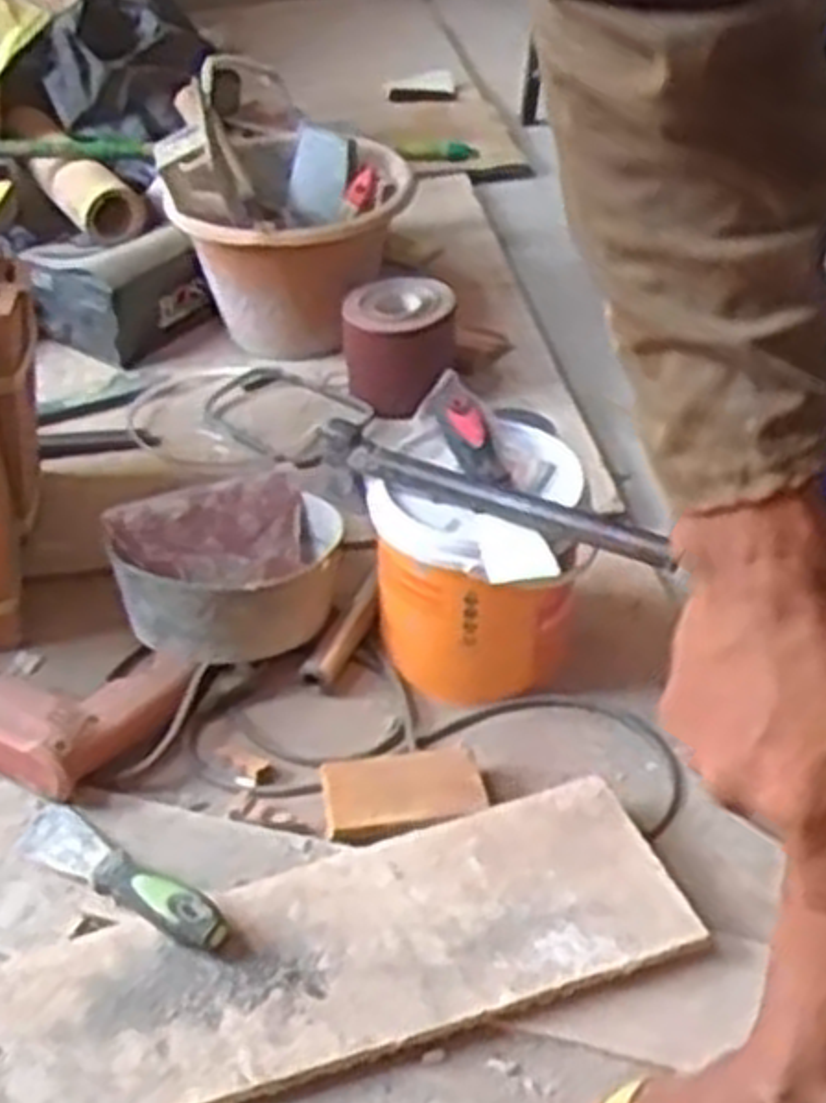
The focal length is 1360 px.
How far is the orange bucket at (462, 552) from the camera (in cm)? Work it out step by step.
Edge pixels: (491, 412), (491, 704)
True size: about 22.3 cm
Size in the image = 704 - 412 = 292 px
Distance = focal length * true size / size in the image = 1360 * 22.3 / 292 = 103.9 cm
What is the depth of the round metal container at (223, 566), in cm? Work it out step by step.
Edge pixels: (103, 537), (343, 537)
True size: about 19.8 cm
Size in the image = 343 - 103 = 240 px
Distance = focal length * true size / size in the image = 1360 * 19.8 / 240 = 112.2 cm
